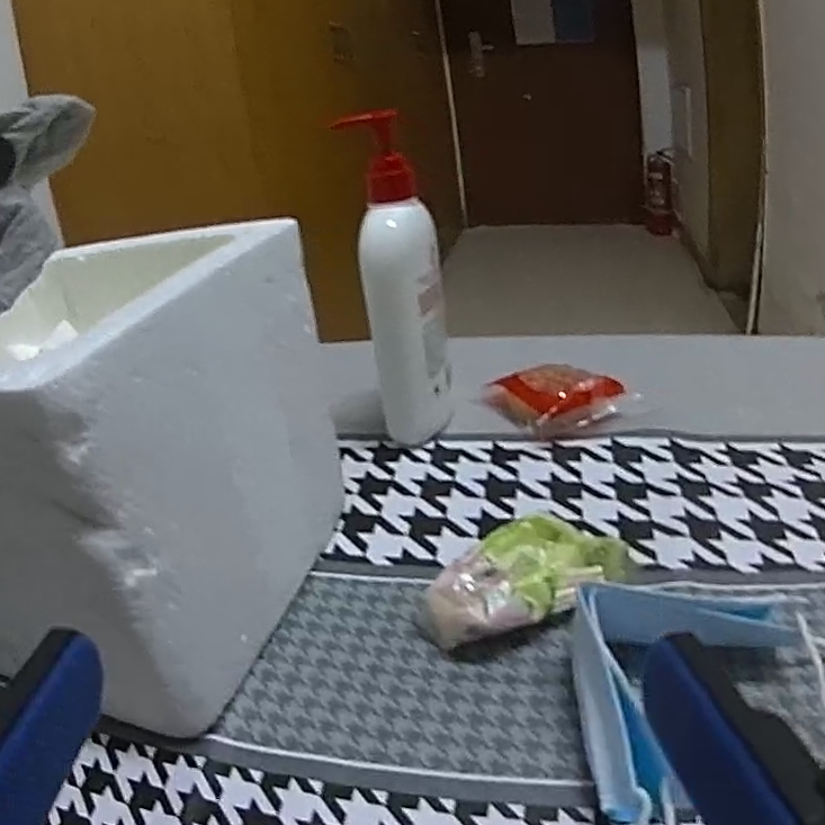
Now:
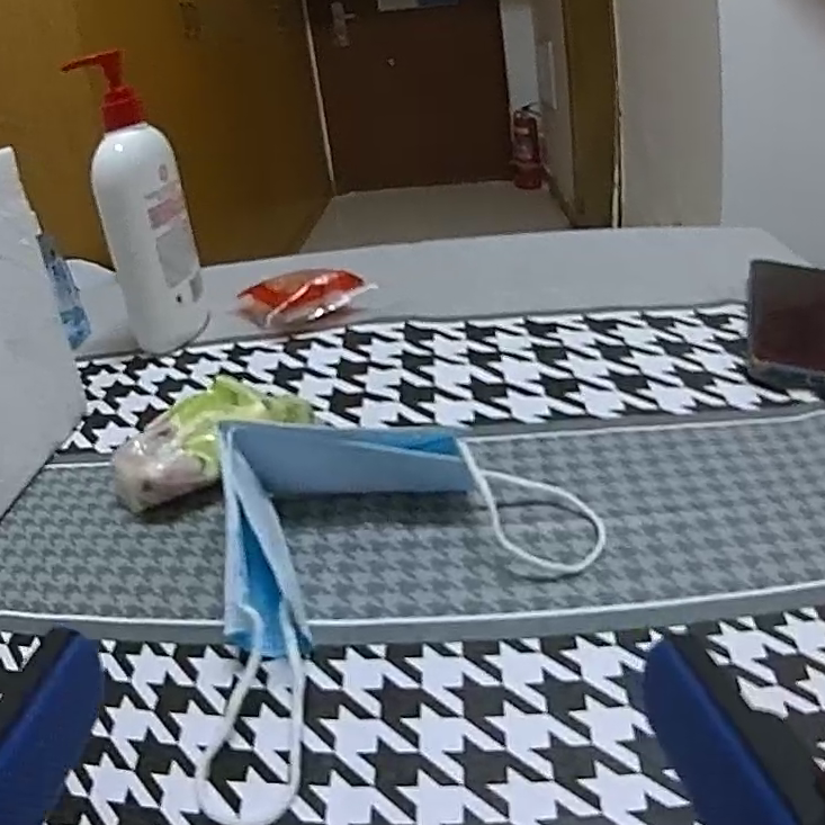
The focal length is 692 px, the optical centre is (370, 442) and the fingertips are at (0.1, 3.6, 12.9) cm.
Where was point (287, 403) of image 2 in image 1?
[593, 537]
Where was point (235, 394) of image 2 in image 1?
[551, 528]
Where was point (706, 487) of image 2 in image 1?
out of view
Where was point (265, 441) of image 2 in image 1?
[615, 602]
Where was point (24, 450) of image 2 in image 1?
[293, 560]
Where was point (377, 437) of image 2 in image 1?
[716, 603]
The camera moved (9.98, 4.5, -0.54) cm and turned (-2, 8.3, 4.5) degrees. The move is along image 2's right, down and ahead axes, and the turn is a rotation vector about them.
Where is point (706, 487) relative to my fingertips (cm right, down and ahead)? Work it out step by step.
In image 1: out of view, so can't triangulate
Estimated depth ≈ 25.5 cm
Right of the camera ≈ 13.5 cm
Down from the camera ≈ 1.8 cm
Offset = (right, down, depth) − fingertips = (13.5, 1.8, 25.5) − (0.1, 3.6, 12.9) = (13.4, -1.8, 12.6) cm
Between the fingers? no
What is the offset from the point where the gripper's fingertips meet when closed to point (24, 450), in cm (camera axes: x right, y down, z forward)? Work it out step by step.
In image 1: (293, 560)
Lens distortion: too large to triangulate
Estimated depth ≈ 32.1 cm
Right of the camera ≈ -17.7 cm
Down from the camera ≈ 0.4 cm
Offset = (right, down, depth) − fingertips = (-17.7, 0.4, 32.1) − (0.1, 3.6, 12.9) = (-17.8, -3.2, 19.2) cm
Between the fingers? no
